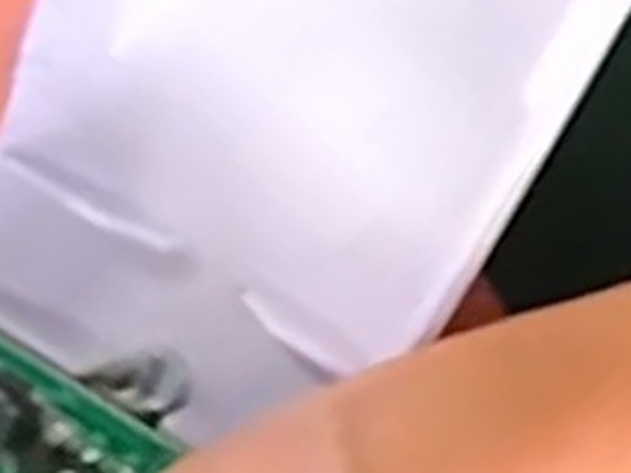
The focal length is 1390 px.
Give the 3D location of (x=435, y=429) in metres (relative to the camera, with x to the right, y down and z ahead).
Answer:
(0.008, 0.014, 0.099)

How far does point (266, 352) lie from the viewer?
0.412 feet

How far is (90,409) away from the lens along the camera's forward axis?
11.9 cm

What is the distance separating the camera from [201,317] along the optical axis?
128 millimetres

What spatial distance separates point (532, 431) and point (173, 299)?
0.145ft

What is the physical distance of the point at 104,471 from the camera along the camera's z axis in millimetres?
119

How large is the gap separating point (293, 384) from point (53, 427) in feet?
0.07

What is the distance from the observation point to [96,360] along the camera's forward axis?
12.9 centimetres

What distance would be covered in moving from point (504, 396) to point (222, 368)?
0.119ft

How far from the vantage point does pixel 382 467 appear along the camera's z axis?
9.9 centimetres

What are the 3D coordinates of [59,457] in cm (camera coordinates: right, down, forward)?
(-2.1, 1.8, 11.9)

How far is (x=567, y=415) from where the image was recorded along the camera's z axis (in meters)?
0.09

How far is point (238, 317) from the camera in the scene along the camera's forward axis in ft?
0.41

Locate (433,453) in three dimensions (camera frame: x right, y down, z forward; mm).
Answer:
(8, 15, 98)

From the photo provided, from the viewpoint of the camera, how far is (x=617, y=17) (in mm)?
103
